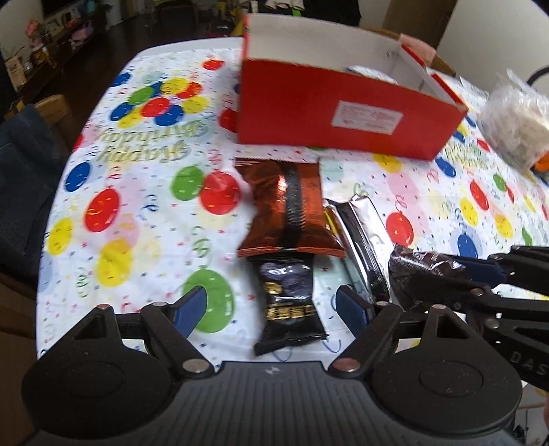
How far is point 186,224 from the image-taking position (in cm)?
22.5

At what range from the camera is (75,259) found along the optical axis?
19.3 centimetres

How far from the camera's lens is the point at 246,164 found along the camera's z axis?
21.7 centimetres

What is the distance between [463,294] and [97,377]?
0.159m

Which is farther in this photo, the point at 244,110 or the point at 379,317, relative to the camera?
the point at 244,110

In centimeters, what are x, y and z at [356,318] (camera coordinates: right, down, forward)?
(4.0, 4.2, 11.0)

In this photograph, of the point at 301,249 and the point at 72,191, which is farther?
the point at 72,191

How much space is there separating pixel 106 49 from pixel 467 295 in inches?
139.30

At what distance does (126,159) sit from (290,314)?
0.803ft

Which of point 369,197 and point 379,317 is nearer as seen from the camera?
point 379,317

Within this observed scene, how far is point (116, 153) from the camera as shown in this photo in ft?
0.856

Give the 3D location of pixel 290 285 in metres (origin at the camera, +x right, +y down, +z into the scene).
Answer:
(0.014, 0.041, 0.180)

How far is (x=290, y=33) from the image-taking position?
1.071 feet

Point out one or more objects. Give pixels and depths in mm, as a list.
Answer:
- copper bag [289,213]: 189 mm
- white tablecloth [144,206]: 230 mm
- counter [113,240]: 208 mm

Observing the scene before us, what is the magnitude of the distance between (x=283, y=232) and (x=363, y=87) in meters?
0.164

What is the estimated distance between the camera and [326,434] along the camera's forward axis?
0.037 metres

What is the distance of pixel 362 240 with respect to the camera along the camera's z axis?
0.704 ft

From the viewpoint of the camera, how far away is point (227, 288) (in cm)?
20.2
